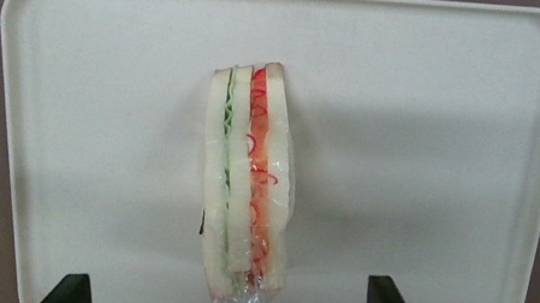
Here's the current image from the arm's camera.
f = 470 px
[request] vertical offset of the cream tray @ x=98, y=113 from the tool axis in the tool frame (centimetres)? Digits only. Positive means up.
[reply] 3.7
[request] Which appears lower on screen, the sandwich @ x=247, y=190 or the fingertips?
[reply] the fingertips
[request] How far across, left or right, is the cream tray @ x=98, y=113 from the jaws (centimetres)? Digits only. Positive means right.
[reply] -10.5
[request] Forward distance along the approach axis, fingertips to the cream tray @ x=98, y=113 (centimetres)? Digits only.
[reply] 16.8
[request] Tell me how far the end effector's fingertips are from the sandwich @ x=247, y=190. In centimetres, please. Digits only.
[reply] 9.9
